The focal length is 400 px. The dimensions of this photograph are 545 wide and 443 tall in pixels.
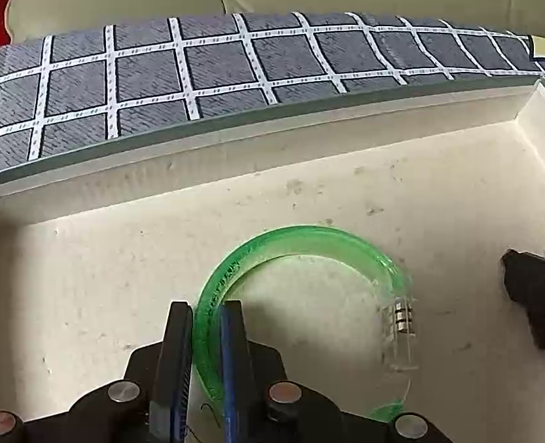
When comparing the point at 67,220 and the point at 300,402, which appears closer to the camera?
the point at 300,402

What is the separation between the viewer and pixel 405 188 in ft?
0.549

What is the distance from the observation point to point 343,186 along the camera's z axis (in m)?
0.164

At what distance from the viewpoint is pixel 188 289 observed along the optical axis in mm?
135

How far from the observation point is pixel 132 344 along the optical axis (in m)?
0.123

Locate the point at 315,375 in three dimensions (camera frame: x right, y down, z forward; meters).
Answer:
(0.015, 0.050, 0.124)

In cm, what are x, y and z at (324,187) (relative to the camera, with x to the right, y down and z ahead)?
(2.1, -1.4, 16.2)

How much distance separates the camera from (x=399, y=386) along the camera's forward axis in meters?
0.125

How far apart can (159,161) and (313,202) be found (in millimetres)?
61

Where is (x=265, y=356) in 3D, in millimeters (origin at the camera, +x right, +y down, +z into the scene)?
(-1, 33, 96)

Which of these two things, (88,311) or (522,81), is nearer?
(88,311)

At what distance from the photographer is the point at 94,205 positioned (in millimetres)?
144

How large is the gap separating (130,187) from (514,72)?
0.269 metres

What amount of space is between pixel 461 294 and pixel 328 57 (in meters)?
0.150

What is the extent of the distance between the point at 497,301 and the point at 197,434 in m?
0.124

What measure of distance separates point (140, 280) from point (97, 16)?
33.0 cm

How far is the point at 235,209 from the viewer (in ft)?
0.501

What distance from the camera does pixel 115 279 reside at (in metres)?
0.134

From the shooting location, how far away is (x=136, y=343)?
12.3cm

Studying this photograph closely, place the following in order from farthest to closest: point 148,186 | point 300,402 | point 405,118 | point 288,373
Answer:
point 405,118, point 148,186, point 288,373, point 300,402

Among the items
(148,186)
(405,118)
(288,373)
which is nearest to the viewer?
(288,373)

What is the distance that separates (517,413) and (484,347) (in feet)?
0.104

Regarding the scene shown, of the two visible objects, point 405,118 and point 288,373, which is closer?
point 288,373
